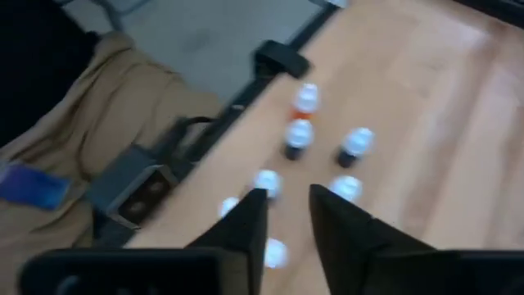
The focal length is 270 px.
The small bottle at [357, 142]: nearer than 0.3 m to the end effector's fingertips? -> yes
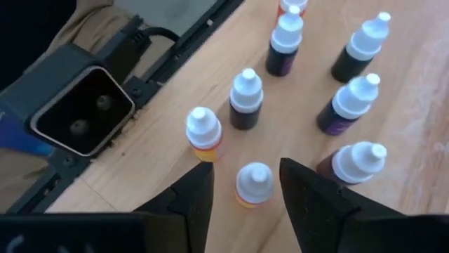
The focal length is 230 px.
The small white-capped bottle at [203, 125]: nearer than 0.017 m to the end effector's fingertips? -> no
